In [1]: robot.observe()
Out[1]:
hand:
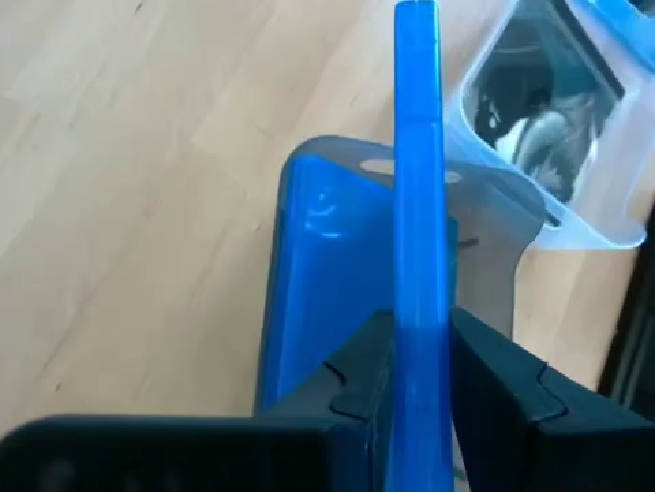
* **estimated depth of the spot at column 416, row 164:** 3.9 inches
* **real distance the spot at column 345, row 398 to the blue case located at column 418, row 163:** 2.3 inches
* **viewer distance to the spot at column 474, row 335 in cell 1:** 3.3 inches
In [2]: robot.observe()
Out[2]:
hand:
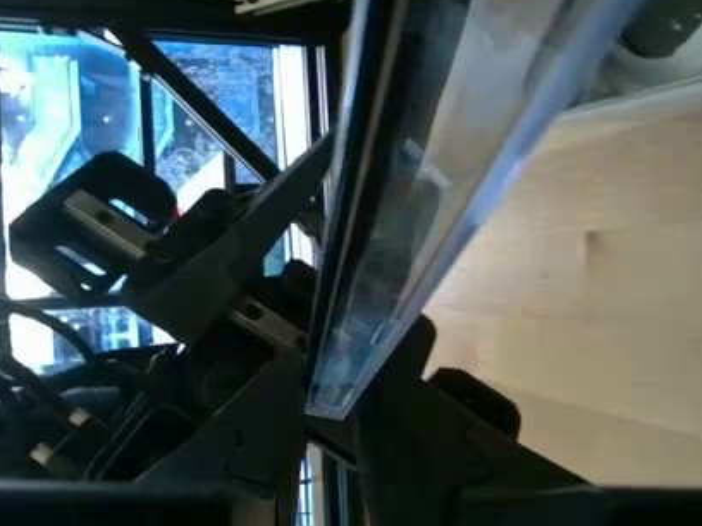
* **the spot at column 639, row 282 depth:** 11.6 inches
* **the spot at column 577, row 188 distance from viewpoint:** 12.9 inches
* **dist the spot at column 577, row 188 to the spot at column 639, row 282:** 2.5 inches
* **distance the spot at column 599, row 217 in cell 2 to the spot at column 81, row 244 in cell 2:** 10.2 inches
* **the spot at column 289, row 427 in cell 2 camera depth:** 2.8 inches
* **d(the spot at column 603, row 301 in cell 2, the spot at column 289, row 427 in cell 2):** 11.0 inches
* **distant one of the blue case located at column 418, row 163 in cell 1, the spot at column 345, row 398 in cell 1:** The blue case located at column 418, row 163 in cell 1
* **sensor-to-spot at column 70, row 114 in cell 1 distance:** 10.2 inches
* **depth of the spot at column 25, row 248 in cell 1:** 9.6 inches
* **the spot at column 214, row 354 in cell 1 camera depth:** 10.2 inches
